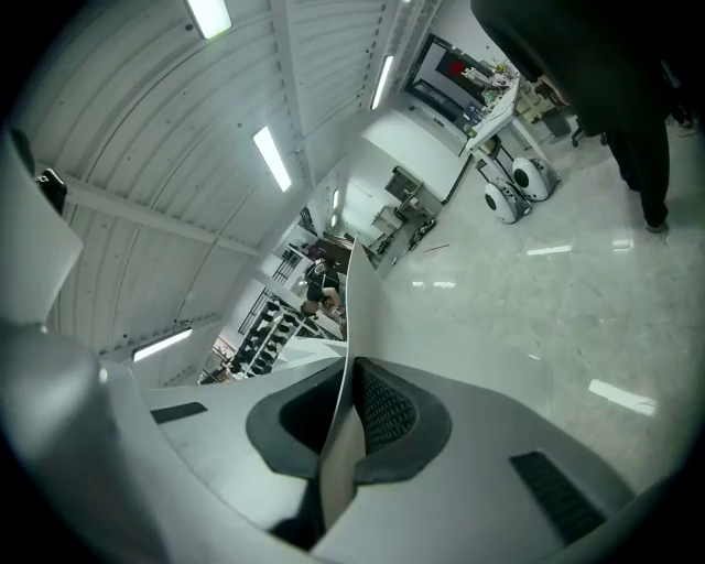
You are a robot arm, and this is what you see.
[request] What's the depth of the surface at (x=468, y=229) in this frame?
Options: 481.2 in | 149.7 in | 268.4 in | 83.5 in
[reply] 83.5 in
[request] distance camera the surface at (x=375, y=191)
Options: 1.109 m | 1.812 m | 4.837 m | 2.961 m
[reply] 4.837 m
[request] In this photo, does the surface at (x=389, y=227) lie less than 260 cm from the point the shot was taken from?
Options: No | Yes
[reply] No
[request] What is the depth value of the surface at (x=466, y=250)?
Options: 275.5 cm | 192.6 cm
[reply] 192.6 cm
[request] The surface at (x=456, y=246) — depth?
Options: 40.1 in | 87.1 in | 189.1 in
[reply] 87.1 in
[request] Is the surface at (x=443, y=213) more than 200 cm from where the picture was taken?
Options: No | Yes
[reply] Yes
